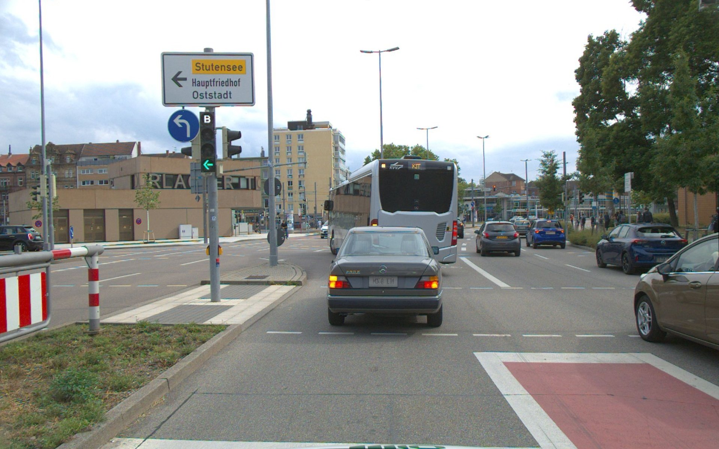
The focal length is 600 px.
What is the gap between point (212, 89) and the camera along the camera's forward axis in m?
11.3

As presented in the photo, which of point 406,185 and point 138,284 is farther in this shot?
point 406,185

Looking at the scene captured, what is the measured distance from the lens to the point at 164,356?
642 cm

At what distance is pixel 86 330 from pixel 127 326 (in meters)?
0.58

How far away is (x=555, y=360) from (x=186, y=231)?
5541 cm

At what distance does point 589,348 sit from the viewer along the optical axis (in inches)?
290

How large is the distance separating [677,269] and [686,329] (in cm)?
66

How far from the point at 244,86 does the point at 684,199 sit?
64341mm

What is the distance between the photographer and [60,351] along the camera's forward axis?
6784 mm

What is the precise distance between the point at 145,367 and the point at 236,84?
256 inches

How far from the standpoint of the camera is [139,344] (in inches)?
287

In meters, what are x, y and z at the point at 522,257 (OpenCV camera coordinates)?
(6.41, 1.43, 24.70)

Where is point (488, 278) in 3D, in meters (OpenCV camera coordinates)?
(3.33, 1.49, 16.36)

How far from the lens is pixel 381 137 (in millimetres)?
39999

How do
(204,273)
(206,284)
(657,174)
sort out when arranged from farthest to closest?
1. (657,174)
2. (204,273)
3. (206,284)

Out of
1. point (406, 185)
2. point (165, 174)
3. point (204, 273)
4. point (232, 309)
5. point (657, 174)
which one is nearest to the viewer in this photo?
point (232, 309)

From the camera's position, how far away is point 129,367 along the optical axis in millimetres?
5965

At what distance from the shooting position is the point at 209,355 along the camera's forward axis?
668 centimetres

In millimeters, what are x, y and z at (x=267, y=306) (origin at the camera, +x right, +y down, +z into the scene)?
(-1790, 1485, 11050)

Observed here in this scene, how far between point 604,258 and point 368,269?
1441 centimetres

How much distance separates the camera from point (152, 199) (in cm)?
5073

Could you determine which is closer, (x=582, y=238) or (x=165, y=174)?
(x=582, y=238)
